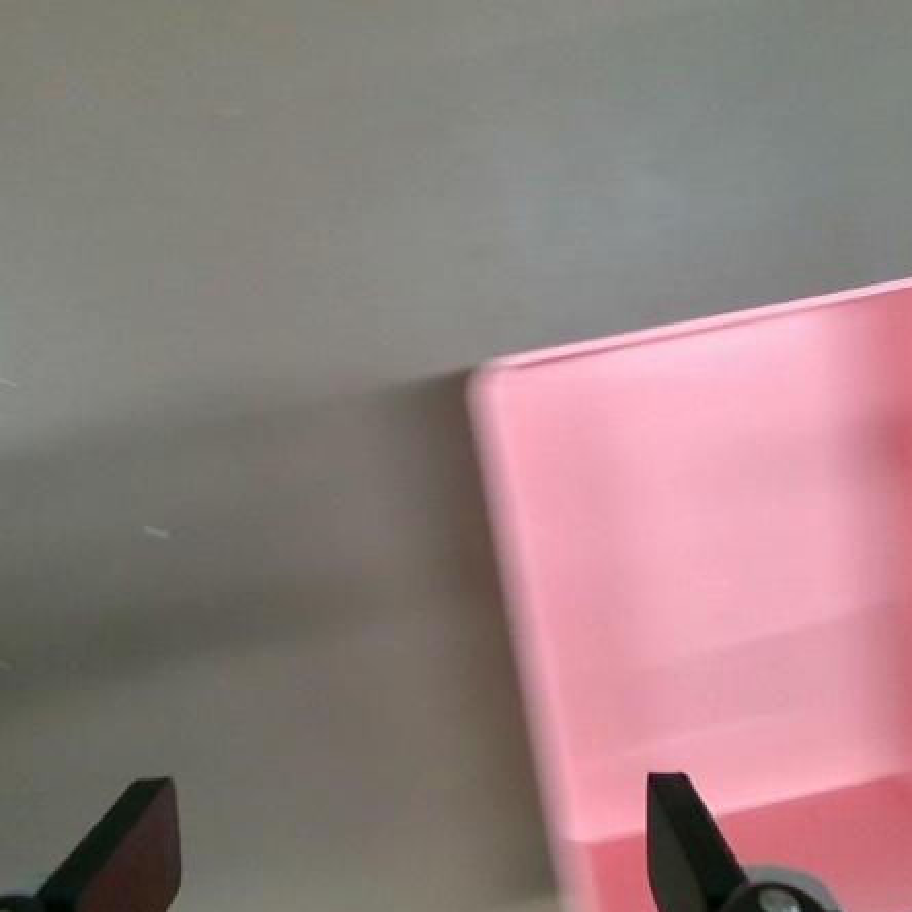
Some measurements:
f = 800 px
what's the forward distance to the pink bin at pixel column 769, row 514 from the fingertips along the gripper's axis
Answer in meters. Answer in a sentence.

Moving straight along its axis, the tool tip reaches the level of the pink bin at pixel column 769, row 514 after 0.291 m.

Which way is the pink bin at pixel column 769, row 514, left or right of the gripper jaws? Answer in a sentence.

Measured against the claw, the pink bin at pixel column 769, row 514 lies right.

